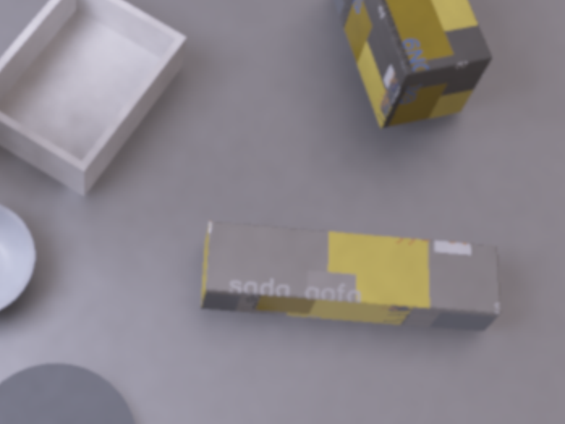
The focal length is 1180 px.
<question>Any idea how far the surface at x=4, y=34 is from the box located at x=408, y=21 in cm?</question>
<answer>28.8 centimeters.</answer>
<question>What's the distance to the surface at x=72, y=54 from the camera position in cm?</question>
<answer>83.6 centimeters.</answer>
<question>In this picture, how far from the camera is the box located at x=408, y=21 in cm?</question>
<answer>79.9 centimeters.</answer>
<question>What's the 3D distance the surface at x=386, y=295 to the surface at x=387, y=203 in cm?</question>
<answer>9.1 centimeters.</answer>
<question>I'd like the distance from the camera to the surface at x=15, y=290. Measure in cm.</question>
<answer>74.5 centimeters.</answer>
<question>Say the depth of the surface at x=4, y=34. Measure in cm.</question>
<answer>83.8 centimeters.</answer>
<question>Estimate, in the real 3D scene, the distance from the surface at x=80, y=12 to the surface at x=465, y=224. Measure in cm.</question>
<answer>31.5 centimeters.</answer>
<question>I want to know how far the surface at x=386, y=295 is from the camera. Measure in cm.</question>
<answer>75.9 centimeters.</answer>
